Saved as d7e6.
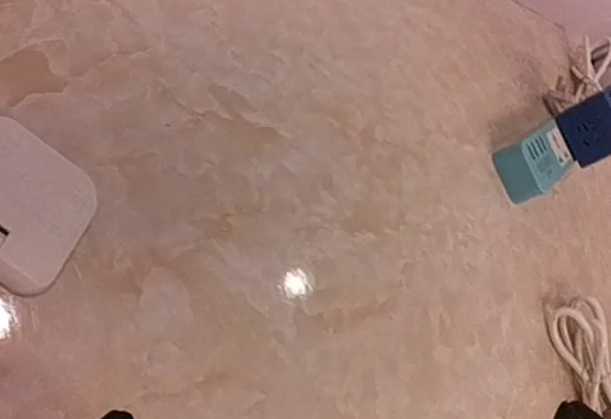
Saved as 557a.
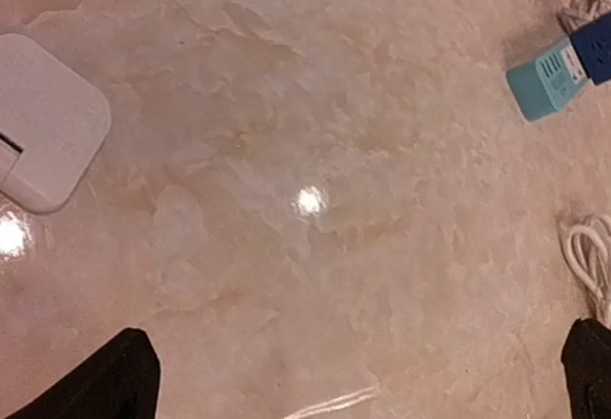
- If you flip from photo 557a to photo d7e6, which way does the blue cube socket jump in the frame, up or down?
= down
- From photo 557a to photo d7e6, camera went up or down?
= up
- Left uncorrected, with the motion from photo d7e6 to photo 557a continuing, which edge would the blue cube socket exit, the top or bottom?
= top
